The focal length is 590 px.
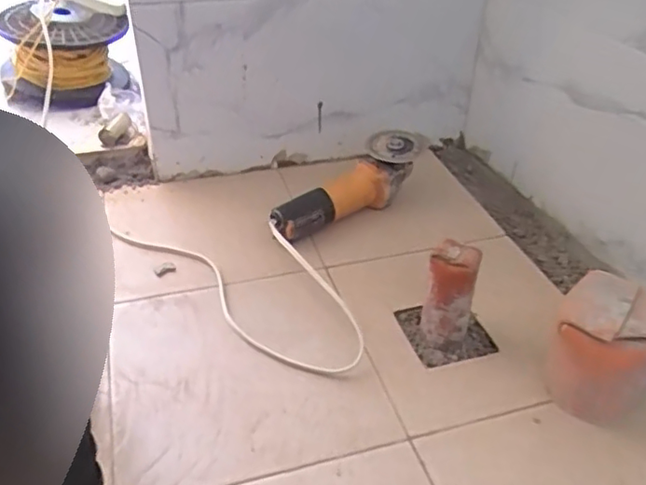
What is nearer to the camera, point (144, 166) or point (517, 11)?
point (517, 11)

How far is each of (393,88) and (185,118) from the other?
1.201ft

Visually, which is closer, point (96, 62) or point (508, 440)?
point (508, 440)

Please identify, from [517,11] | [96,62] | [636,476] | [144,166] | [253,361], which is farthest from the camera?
[96,62]

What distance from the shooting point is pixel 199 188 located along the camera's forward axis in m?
1.020

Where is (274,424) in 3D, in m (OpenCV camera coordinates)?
(-0.052, 0.197, 0.634)

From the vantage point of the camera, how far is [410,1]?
3.064 ft

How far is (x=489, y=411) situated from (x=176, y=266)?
0.458m

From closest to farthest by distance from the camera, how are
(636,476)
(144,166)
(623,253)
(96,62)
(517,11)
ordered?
(636,476), (623,253), (517,11), (144,166), (96,62)

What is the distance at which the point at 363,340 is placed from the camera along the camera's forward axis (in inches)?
28.11

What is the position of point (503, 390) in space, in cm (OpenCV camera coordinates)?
(20.7, 16.9, 67.0)

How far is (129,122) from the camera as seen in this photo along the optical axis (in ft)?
3.556

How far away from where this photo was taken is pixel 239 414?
642 millimetres

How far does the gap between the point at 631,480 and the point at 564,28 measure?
0.573 m

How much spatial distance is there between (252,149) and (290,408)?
51.4 centimetres

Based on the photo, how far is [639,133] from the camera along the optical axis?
751 mm

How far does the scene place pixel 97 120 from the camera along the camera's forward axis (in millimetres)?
1112

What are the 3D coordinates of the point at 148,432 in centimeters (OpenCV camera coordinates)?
(-18.2, 19.9, 61.6)

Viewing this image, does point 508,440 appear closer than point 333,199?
Yes

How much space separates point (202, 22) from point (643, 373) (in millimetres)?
736

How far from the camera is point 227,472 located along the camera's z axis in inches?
23.00

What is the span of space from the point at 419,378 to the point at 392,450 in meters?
0.107

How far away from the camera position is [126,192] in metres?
0.979
